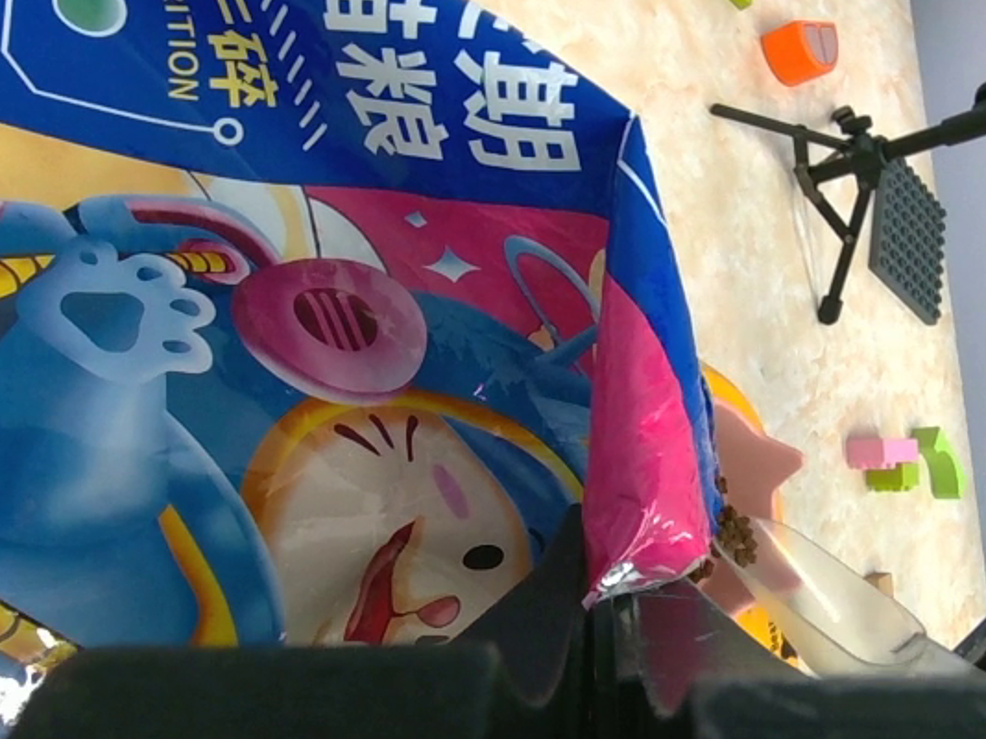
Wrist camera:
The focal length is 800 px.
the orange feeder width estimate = 58 millimetres
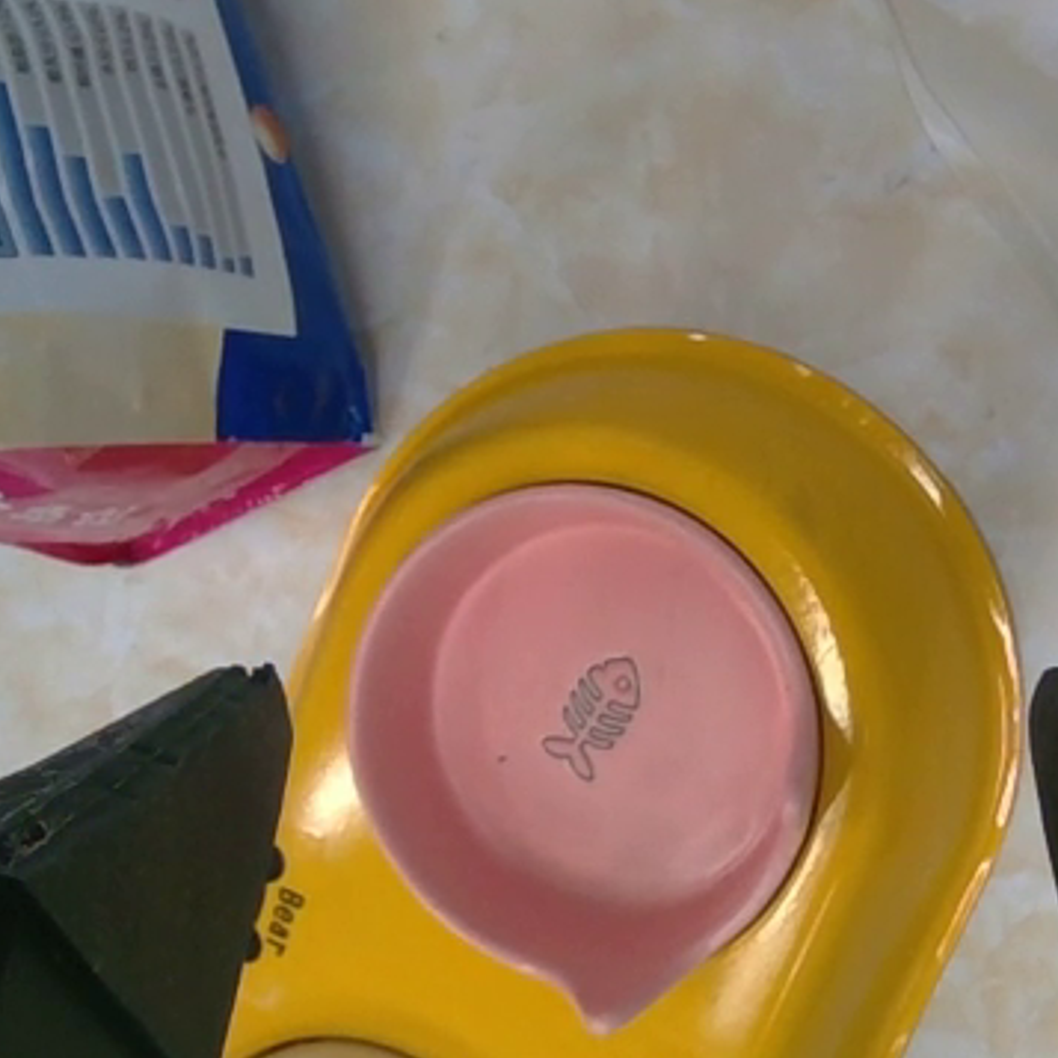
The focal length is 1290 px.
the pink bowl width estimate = 129 millimetres
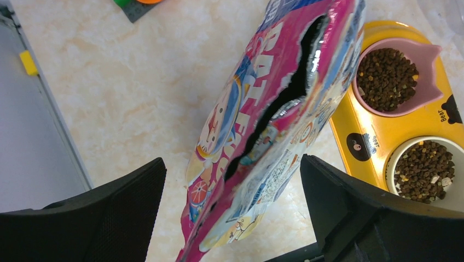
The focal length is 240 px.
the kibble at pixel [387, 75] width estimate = 105 millimetres
